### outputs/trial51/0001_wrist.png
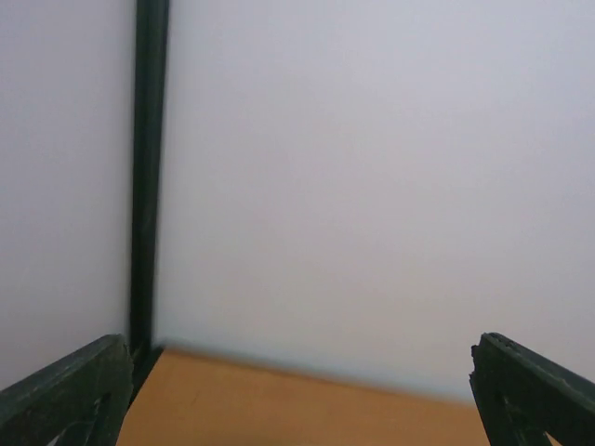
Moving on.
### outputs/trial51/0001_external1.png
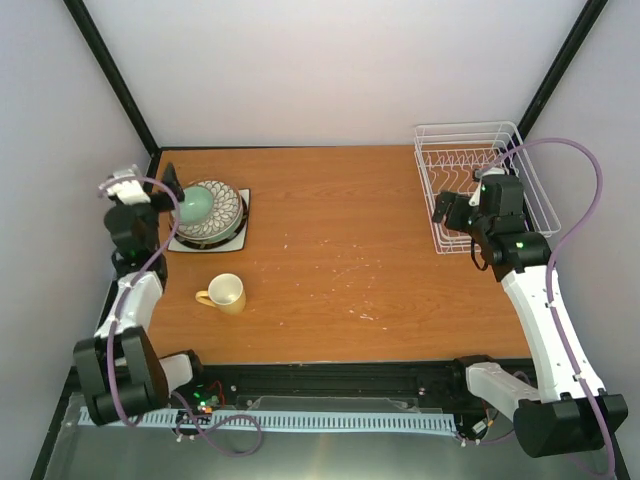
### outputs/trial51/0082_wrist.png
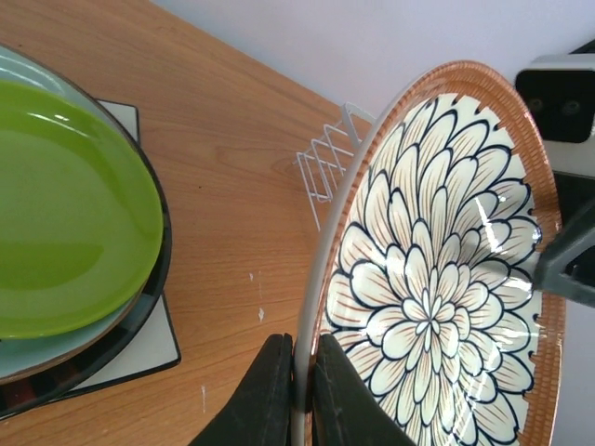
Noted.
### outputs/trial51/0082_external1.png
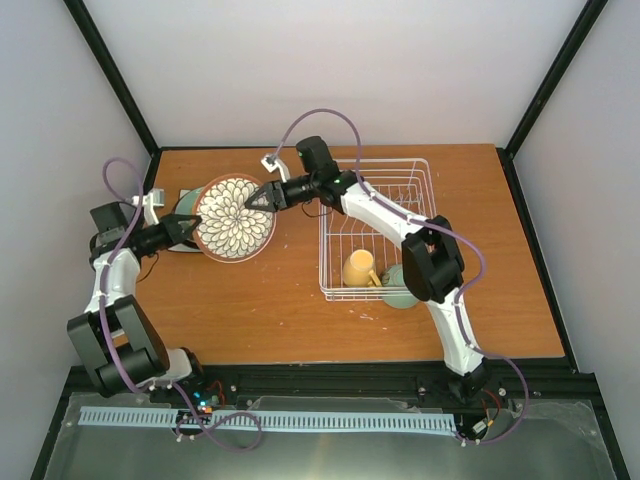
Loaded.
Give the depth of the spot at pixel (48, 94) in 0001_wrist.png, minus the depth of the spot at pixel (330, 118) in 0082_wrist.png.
-38.1 cm.
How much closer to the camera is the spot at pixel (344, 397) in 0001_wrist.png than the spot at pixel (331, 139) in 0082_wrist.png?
14.6 cm.
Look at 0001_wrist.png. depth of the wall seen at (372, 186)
Roughly 46.6 cm.
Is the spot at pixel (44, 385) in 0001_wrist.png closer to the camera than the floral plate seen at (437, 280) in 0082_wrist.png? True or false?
True.
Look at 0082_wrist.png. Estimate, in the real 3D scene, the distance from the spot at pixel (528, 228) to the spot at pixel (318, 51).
Roughly 50.0 cm.
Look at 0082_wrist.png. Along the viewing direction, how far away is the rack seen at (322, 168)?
Roughly 52.6 cm.
